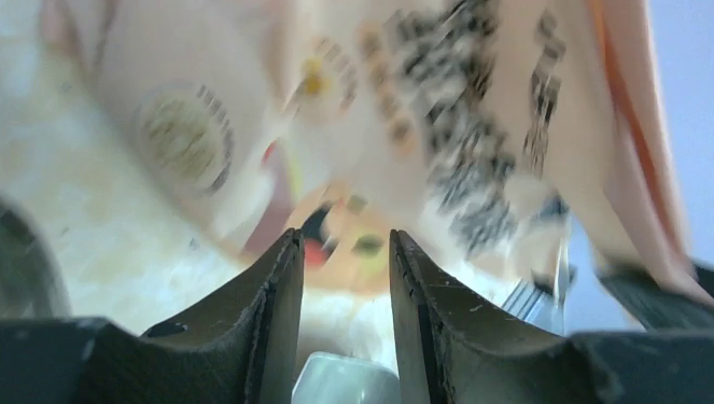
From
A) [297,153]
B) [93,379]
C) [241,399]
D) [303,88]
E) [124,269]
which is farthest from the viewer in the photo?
[124,269]

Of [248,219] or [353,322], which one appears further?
[353,322]

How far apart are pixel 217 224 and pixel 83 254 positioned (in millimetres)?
74

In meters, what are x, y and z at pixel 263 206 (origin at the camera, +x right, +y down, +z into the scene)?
(-0.046, 0.002, 0.228)

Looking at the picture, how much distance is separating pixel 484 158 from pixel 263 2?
0.12m

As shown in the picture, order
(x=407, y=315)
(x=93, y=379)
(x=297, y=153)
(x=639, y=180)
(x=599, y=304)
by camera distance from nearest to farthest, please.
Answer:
1. (x=93, y=379)
2. (x=407, y=315)
3. (x=639, y=180)
4. (x=297, y=153)
5. (x=599, y=304)

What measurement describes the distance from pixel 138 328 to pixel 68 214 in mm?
77

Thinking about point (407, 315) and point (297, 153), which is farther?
point (297, 153)

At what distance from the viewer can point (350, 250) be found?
22.5 cm

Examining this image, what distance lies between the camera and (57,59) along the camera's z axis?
0.21 meters

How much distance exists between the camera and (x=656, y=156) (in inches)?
4.80

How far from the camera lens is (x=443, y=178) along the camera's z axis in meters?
0.19

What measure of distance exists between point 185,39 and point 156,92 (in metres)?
0.03

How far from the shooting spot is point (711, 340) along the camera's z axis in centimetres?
3.4

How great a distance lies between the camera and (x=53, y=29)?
0.673 ft

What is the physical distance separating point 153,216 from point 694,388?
26.3 cm

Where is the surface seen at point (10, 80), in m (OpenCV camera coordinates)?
(-0.153, -0.053, 0.197)

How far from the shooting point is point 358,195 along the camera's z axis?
211 mm

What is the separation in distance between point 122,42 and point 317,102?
0.365 feet

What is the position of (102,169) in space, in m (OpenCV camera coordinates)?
(-0.130, -0.017, 0.233)

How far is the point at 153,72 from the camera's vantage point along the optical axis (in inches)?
8.62

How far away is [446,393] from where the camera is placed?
0.218 ft
